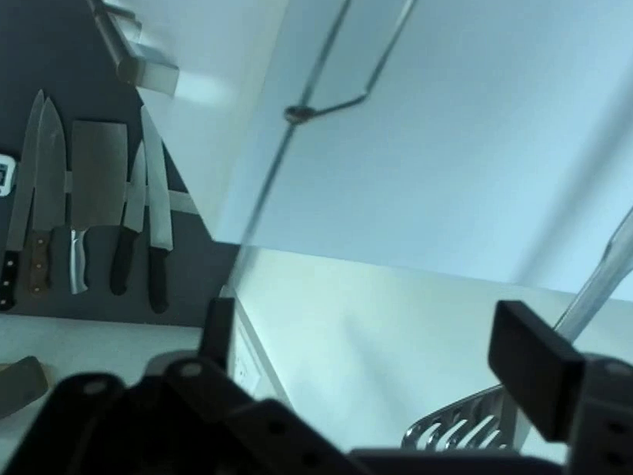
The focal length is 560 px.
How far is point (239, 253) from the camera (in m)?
1.02
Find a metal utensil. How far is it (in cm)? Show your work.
Location: (97, 137)
Edges: (70, 207), (121, 208)
Apparent size = √((121 - 70)² + (208 - 207)²) = 51 px
True size ≈ 7.6 cm
Depth = focal length × true size / apparent size = 560 × 7.6 / 51 = 83.5 cm
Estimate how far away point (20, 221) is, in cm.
85.0
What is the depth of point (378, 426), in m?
0.64
